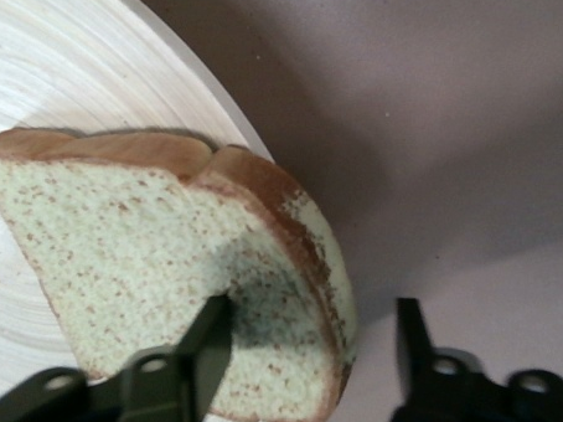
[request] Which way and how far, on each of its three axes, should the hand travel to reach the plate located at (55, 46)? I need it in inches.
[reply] Left by 3.3 inches; up by 3.6 inches; back by 0.0 inches.
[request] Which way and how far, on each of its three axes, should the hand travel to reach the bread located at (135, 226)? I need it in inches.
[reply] Left by 2.3 inches; up by 1.4 inches; back by 0.2 inches.
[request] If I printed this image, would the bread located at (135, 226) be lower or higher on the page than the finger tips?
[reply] Higher.
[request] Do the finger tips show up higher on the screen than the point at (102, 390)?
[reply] Yes.
